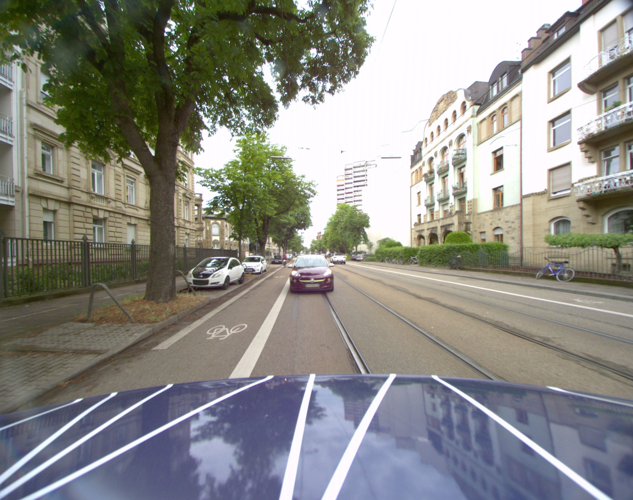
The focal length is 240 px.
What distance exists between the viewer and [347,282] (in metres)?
12.9

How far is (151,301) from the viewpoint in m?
6.37

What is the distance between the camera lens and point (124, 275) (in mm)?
11345

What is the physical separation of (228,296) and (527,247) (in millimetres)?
22335

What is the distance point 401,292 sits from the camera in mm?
9687

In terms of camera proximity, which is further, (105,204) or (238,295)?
(105,204)

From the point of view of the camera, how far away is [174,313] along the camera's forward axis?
626 cm

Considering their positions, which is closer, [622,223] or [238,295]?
[238,295]

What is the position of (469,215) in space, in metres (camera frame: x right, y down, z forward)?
(15.60, -3.51, 24.51)

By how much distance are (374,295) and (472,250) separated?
14.5m

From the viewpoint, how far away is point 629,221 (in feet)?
50.9

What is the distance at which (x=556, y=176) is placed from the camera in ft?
56.8

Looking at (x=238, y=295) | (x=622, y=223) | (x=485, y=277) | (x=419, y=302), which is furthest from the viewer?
(x=622, y=223)

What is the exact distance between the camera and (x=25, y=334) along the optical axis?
4.77 meters

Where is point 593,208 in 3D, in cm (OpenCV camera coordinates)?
(1657, -245, 1449)

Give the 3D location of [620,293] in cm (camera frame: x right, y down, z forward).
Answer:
(1063, 154, 841)

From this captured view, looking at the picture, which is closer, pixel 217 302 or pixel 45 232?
pixel 217 302

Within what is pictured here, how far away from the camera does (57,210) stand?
13.5 meters

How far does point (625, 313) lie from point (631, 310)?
72cm

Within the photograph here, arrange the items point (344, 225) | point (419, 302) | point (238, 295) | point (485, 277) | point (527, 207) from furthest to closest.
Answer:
point (344, 225) > point (527, 207) > point (485, 277) > point (238, 295) > point (419, 302)

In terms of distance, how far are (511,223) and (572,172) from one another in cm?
533

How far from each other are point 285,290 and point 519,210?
2089 cm

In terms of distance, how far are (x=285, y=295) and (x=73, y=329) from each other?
5.95 m
